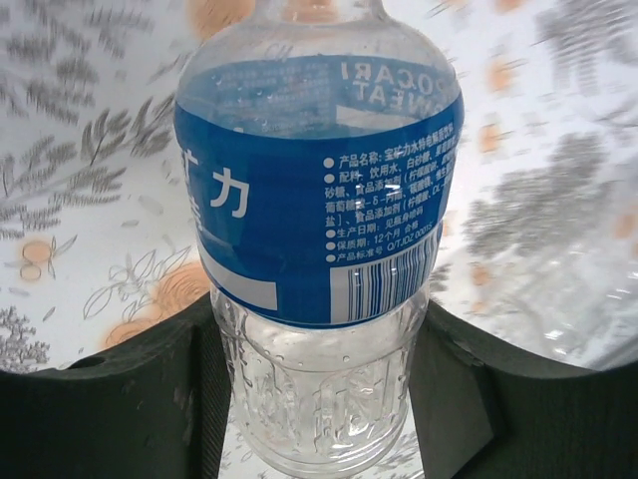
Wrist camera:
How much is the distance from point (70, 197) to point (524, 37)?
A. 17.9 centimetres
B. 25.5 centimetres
B
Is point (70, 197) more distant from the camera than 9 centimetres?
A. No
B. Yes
B
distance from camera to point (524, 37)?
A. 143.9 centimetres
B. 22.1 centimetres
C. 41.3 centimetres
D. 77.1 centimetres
B
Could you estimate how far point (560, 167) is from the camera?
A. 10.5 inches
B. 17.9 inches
A
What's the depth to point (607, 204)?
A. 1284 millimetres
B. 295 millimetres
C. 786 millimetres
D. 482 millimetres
B
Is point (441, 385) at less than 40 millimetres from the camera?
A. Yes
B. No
B
